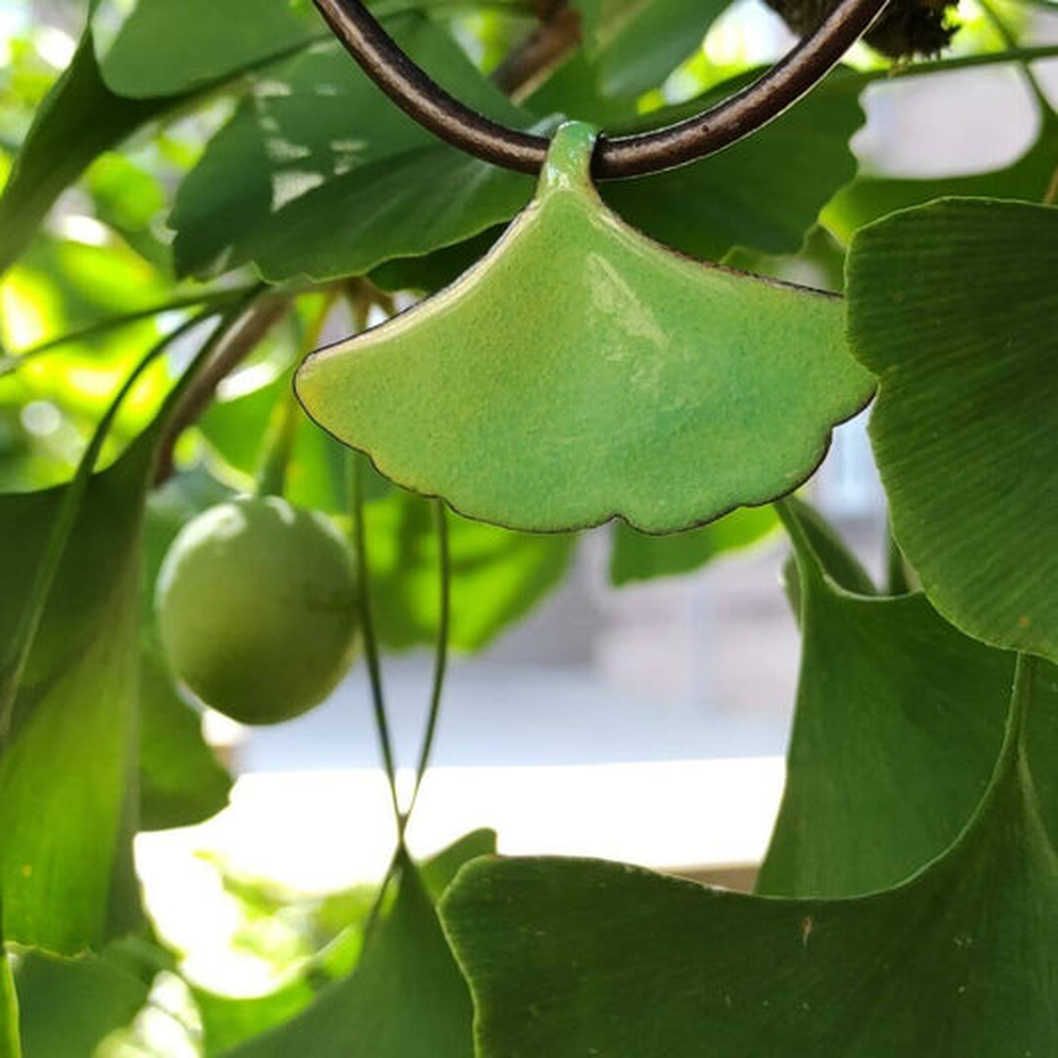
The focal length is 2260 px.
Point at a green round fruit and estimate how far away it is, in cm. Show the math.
Position in the image: (259, 608)
Endpoints: (247, 499), (272, 723)
Size in pixels = sqrt((272 - 247)^2 + (723 - 499)^2) = 225 px
Physical size ≈ 2.6 cm
Depth = focal length * physical size / size in pixels = 2260 * 2.6 / 225 = 26.1 cm
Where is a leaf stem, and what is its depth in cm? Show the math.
Position in the image: (370, 632)
Endpoints: (350, 453), (401, 846)
Size in pixels = sqrt((401 - 350)^2 + (846 - 453)^2) = 396 px
Physical size ≈ 4.6 cm
Depth = focal length * physical size / size in pixels = 2260 * 4.6 / 396 = 26.3 cm
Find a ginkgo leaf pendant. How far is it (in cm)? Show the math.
Position in the image: (594, 378)
Endpoints: (296, 382), (868, 374)
Size in pixels = sqrt((868 - 296)^2 + (382 - 374)^2) = 572 px
Physical size ≈ 4.3 cm
Depth = focal length * physical size / size in pixels = 2260 * 4.3 / 572 = 17.0 cm
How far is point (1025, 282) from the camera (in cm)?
17.2
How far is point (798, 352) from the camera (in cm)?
16.7
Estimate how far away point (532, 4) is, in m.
0.286
